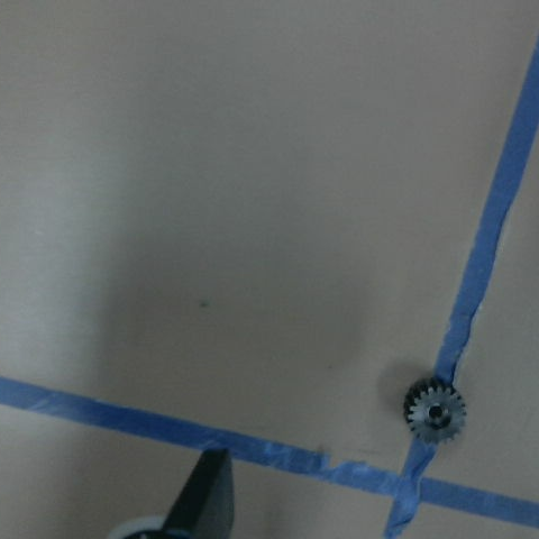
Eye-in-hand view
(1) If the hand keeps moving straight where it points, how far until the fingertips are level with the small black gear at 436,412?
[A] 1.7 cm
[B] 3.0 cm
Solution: [B]
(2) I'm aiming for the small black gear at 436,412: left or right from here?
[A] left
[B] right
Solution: [B]
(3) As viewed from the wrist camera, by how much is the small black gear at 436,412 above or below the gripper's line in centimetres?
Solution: 0.3 cm up.
